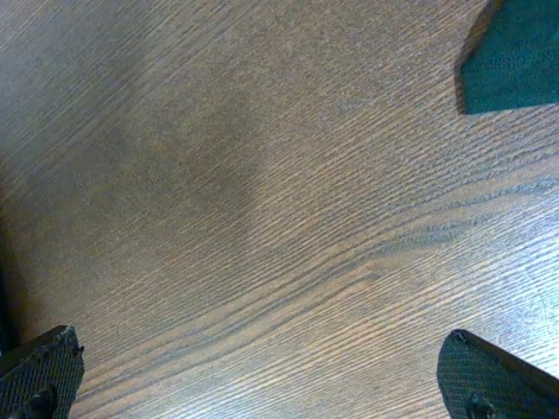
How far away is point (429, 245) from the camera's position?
0.209 metres

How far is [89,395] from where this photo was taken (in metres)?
0.274

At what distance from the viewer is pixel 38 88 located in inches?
10.89

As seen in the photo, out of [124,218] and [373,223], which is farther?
[124,218]

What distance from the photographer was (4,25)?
283 millimetres

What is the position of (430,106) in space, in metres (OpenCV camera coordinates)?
(0.079, -0.055, 0.207)

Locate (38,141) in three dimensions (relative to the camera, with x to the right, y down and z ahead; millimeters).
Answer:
(-181, -51, 279)

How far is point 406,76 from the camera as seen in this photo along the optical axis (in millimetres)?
209

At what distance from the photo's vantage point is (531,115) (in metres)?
0.195

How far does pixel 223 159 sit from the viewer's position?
0.239 m

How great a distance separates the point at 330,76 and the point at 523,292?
0.497 feet

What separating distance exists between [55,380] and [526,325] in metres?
0.210

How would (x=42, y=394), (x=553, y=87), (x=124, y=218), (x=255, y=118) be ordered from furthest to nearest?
(x=124, y=218)
(x=255, y=118)
(x=553, y=87)
(x=42, y=394)

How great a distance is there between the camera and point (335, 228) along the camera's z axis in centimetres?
22.2

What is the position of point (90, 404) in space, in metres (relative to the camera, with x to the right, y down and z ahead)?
(-0.138, 0.143, 0.274)

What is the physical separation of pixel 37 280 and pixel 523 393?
0.314 metres

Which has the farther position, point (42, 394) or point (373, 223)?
point (373, 223)

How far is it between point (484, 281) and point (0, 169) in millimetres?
344

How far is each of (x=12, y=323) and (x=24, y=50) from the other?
0.212 m

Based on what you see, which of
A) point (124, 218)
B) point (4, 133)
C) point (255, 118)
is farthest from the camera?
point (4, 133)

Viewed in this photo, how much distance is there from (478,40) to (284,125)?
0.109 metres

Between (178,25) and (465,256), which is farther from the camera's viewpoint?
(178,25)

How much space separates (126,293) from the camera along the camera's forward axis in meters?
0.262
